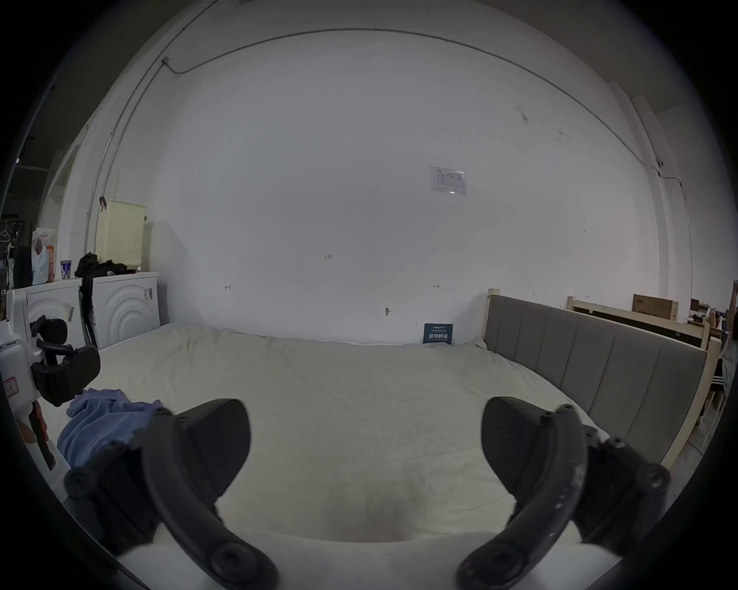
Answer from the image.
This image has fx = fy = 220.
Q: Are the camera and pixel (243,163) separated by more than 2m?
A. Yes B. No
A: B. No
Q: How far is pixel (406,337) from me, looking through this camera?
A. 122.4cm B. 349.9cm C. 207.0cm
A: A. 122.4cm
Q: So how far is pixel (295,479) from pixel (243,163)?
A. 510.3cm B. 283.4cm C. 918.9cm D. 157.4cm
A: D. 157.4cm
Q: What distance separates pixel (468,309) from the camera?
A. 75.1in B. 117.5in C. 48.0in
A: C. 48.0in
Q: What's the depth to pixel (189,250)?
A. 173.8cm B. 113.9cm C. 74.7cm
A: B. 113.9cm
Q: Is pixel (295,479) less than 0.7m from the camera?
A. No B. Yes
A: B. Yes
